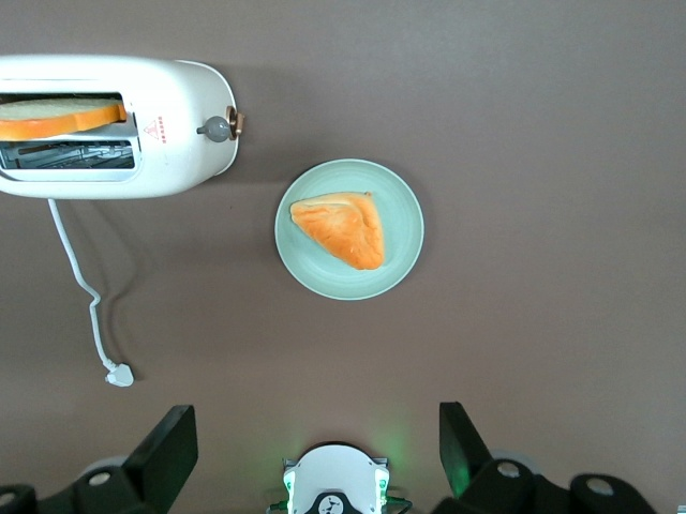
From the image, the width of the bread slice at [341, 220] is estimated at 104 millimetres.
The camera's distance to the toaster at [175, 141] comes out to 376 millimetres.
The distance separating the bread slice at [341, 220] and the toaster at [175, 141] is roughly 218 millimetres.
